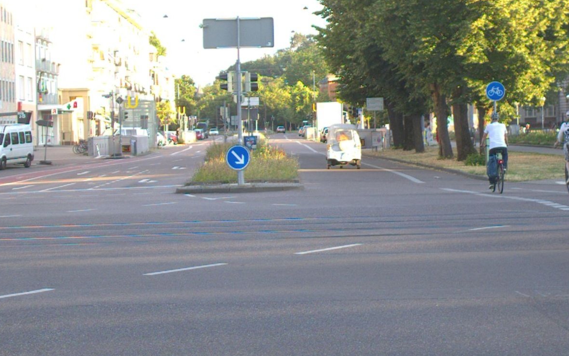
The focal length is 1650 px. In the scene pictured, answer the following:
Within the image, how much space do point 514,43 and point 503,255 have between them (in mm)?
40577

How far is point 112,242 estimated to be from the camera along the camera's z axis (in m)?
22.8

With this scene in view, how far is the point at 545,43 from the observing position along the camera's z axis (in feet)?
196

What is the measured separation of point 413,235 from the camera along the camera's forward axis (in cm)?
2244

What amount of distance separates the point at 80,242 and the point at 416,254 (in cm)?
548

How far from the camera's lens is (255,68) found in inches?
1814

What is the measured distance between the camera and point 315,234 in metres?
23.4

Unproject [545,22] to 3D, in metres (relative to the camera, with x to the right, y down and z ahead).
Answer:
(9.55, -5.66, 60.30)

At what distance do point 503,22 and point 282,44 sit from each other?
42.3 ft

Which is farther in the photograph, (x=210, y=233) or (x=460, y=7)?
(x=460, y=7)

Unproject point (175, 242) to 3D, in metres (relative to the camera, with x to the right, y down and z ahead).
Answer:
(-1.49, 0.87, 22.36)

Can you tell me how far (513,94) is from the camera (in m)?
52.0

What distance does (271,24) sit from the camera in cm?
4617

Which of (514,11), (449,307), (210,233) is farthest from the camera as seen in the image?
(514,11)

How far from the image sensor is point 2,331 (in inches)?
518

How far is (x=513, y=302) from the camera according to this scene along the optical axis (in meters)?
14.9

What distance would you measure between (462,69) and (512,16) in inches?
267

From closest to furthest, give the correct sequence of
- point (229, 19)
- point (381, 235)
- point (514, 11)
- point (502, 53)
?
point (381, 235) → point (229, 19) → point (514, 11) → point (502, 53)

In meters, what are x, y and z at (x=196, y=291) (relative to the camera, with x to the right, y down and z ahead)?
(-0.85, 1.09, 15.89)

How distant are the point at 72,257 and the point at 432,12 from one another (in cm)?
4441

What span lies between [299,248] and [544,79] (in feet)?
132

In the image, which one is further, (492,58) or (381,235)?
(492,58)

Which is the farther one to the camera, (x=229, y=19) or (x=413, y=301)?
(x=229, y=19)
